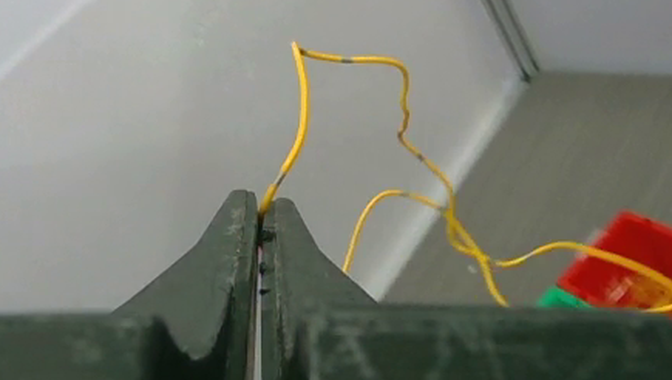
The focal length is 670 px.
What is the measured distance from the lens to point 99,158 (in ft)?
2.341

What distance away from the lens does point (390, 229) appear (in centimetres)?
102.5

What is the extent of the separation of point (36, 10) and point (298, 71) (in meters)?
0.341

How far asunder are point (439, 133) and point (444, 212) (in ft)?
0.447

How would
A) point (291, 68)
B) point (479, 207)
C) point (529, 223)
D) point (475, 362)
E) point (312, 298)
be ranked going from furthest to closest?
1. point (479, 207)
2. point (529, 223)
3. point (291, 68)
4. point (312, 298)
5. point (475, 362)

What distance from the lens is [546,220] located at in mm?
944

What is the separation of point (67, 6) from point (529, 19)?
2.411 ft

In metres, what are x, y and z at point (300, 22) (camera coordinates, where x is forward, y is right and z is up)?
(0.865, -0.048, 0.221)

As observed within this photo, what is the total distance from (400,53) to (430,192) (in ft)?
0.745

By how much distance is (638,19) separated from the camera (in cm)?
97.2

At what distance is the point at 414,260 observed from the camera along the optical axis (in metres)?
1.016

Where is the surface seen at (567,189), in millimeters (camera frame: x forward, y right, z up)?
(962, 316, 4)

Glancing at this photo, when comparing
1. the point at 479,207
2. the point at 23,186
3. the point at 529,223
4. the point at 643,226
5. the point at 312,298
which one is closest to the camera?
the point at 312,298

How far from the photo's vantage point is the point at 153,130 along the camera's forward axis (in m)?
0.751

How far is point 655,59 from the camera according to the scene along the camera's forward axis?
39.81 inches

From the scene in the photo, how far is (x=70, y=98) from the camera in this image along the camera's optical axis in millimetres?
681

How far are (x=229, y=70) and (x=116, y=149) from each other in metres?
0.173

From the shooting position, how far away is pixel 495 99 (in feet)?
3.767

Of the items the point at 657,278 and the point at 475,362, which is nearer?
the point at 475,362

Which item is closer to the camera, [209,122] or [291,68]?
[209,122]

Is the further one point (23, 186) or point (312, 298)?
point (23, 186)

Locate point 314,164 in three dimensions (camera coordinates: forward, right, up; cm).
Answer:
(91.6, -3.2, 3.6)

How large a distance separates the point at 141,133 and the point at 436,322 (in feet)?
2.445
